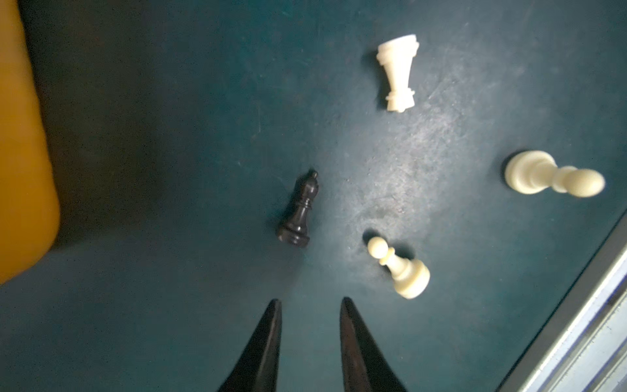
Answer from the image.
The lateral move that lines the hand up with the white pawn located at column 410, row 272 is 0.053 metres right.
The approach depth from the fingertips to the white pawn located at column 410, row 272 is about 0.024 metres.
